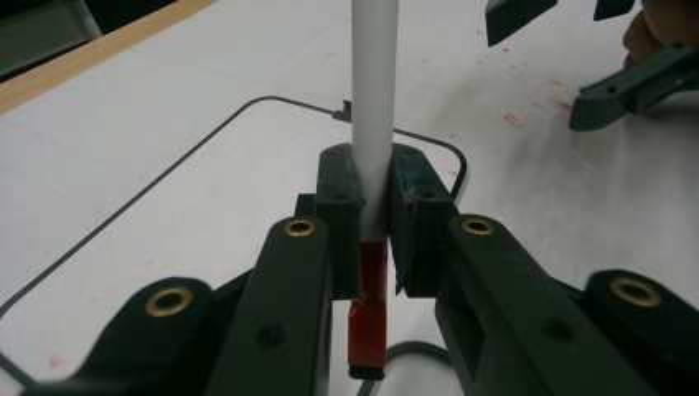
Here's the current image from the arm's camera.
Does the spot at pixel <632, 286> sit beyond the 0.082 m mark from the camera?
No
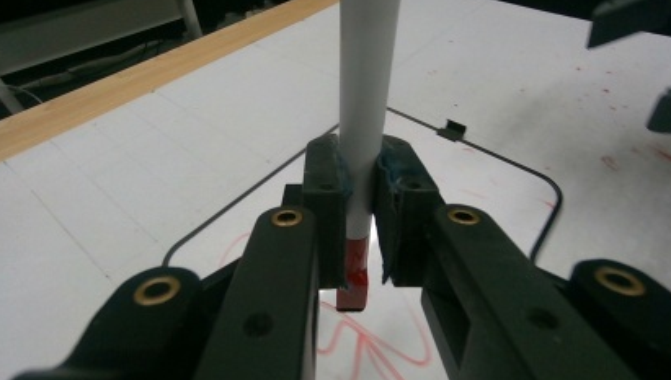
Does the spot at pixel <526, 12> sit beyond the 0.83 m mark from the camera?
No
